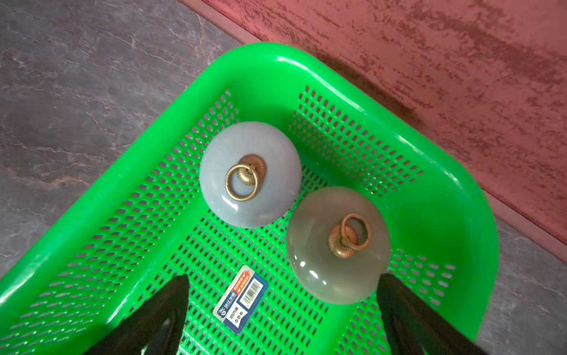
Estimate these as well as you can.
which object is closer to the fingertips, the green canister at pixel column 337, row 244 or the sticker at pixel column 242, row 299? pick one please.
(1) the sticker
(2) the green canister
2
Quick one: is the gripper right or left of the grey canister at pixel column 250, row 173 in the frame?
(1) left
(2) right
2
Imagine the robot picked up the grey canister at pixel column 250, row 173 and placed it at the sticker at pixel column 242, row 299. Would it have moved the object closer to the camera or farther from the camera?
(1) closer
(2) farther
2
